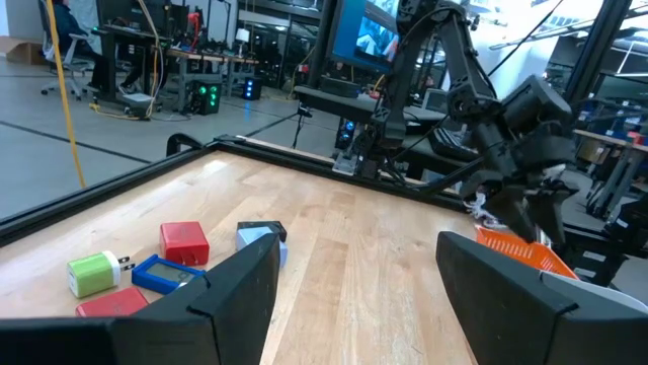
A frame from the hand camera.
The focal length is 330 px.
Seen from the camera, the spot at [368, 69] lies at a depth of 4.1 ft.
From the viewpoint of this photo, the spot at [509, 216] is 1.5 ft away.
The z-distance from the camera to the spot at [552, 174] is 1.5 ft.
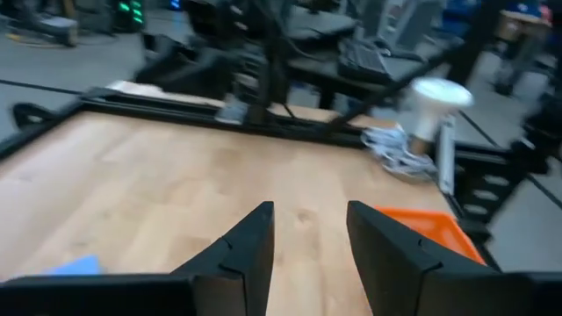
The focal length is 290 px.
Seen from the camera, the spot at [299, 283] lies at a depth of 1.1 ft.
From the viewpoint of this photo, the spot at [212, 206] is 1.4 ft away.
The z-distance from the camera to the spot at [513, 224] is 5.8 ft.
